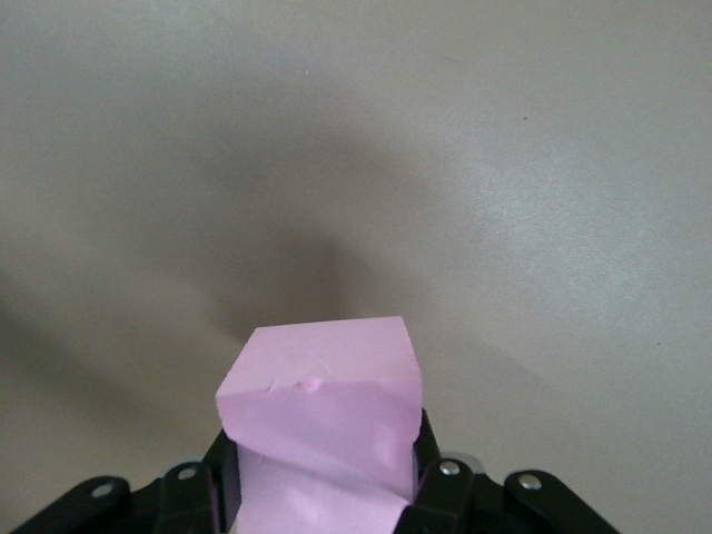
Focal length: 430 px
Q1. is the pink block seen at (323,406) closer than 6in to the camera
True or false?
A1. true

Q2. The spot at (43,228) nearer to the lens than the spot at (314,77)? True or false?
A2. false

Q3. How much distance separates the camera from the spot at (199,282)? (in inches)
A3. Roughly 10.6in from the viewpoint.

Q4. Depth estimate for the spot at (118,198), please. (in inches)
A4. The depth is 10.4in.

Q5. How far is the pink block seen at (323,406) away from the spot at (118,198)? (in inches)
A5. That's roughly 8.5in.

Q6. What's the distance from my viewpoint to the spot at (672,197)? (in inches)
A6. 8.9in from the camera.

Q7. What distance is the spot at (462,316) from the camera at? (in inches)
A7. About 10.0in from the camera.

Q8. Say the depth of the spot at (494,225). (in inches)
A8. 9.4in or so.

